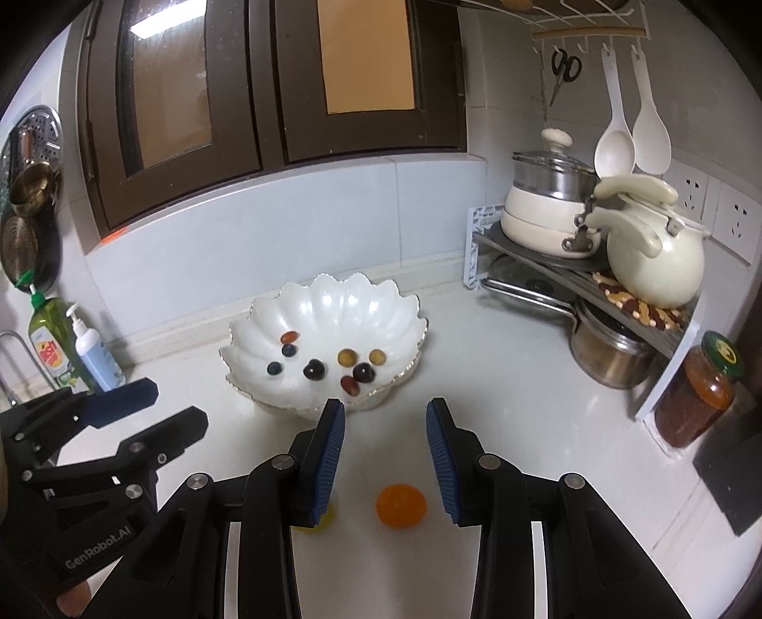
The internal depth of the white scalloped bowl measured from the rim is 5.9 centimeters.
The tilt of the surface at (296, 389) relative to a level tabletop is 3°.
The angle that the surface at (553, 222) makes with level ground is 75°.
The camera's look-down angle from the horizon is 34°.
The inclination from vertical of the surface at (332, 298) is 39°.
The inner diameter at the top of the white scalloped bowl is 26.6 centimeters.
